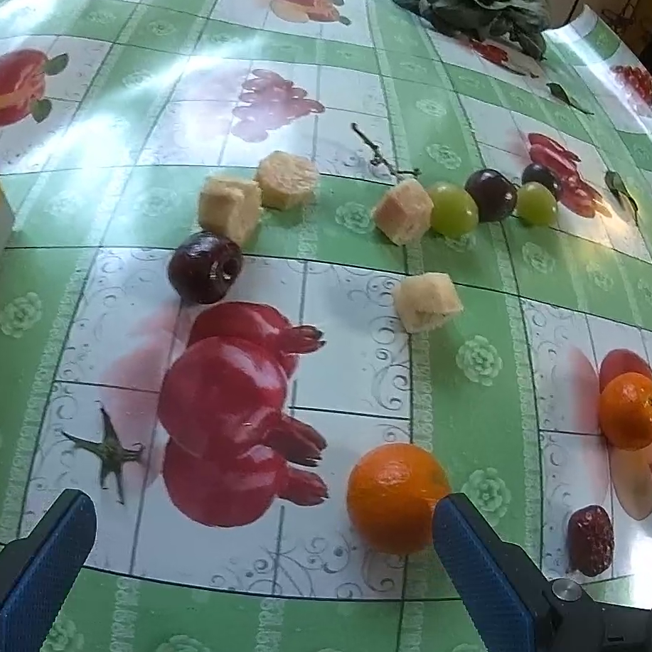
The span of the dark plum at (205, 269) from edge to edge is 2.6 centimeters.
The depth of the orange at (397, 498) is 12.3 centimeters.
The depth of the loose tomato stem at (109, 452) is 15.2 centimeters.
